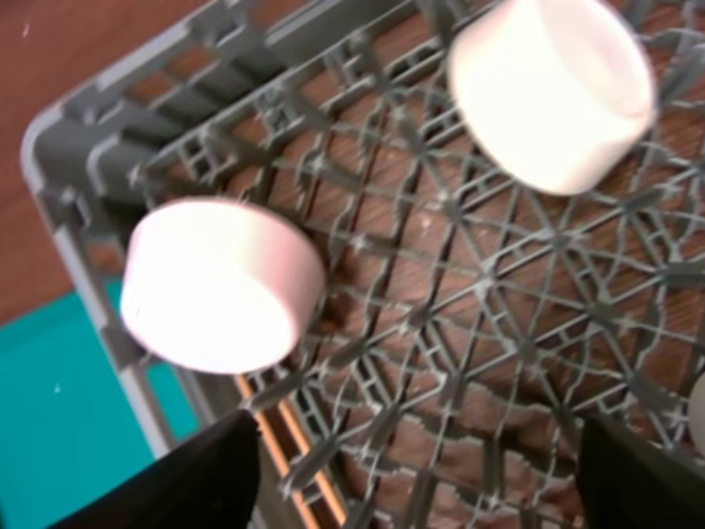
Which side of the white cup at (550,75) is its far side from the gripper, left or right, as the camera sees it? Right
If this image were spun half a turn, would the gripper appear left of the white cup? No
